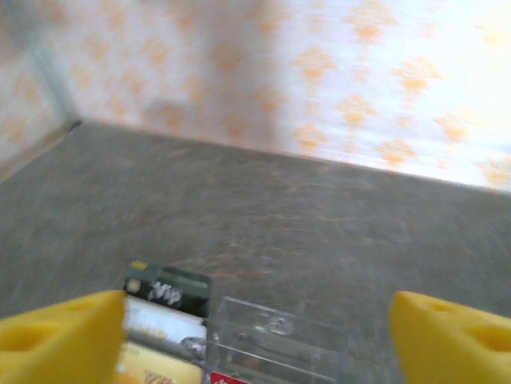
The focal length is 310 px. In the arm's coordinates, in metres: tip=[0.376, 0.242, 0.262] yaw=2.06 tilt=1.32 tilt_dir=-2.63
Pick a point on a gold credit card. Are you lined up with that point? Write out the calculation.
Gold credit card: pixel (142, 366)
Where the gripper would land if it went straight down: below the picture
Gap right in the picture ≈ -0.109 m
Gap up in the picture ≈ 0.050 m
Picture right, in the arm's axes = (cos(yaw), sin(yaw)) = (cos(2.06), sin(2.06)) = (-0.470, 0.883)
Picture up, in the arm's axes = (-sin(yaw), cos(yaw)) = (-0.883, -0.470)
Move = gap right × picture right + gap up × picture up = -0.109 × (-0.470, 0.883) + 0.050 × (-0.883, -0.470) = (0.007, -0.120) m
New position = tip + move = (0.376, 0.242) + (0.007, -0.120) = (0.383, 0.122) m
Length of the move = √(0.007² + (-0.120)²) = 0.120 m
Lined up (within 0.02 m)? 0.120 ≥ 0.02, so no
